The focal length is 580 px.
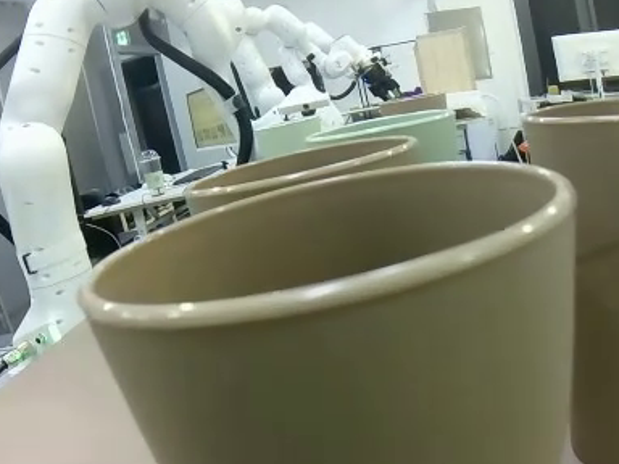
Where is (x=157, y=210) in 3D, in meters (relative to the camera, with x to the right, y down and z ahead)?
(-0.747, -0.116, 2.775)

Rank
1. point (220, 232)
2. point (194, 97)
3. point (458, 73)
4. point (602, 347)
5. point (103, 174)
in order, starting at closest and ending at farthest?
point (220, 232), point (602, 347), point (458, 73), point (194, 97), point (103, 174)

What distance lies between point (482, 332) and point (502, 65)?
603.4cm

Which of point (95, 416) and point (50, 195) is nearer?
point (95, 416)

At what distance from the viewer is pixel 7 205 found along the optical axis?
32.35 inches

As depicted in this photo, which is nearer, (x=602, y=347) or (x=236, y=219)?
(x=236, y=219)

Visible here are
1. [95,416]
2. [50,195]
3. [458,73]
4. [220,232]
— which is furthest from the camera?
[458,73]

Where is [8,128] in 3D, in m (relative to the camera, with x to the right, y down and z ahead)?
(-0.478, -0.176, 0.829)

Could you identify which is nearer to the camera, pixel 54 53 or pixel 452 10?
pixel 54 53

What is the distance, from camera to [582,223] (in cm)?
19.8

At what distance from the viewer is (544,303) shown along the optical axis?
62 mm

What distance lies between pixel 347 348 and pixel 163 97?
5.98 m

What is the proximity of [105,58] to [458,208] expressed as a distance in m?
5.94

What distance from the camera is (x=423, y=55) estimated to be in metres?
2.21

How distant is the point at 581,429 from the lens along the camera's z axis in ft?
0.77

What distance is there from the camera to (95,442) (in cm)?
37.0

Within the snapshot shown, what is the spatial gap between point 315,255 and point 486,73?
19.519 feet

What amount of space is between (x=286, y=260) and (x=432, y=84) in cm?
225.9

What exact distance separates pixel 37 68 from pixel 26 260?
31.1cm

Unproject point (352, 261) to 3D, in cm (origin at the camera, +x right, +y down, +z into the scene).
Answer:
(0.9, 0.6, 12.4)

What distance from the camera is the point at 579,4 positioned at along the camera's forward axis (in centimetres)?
522.6

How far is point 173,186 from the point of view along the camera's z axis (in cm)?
271.7

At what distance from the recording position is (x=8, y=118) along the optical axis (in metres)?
0.85
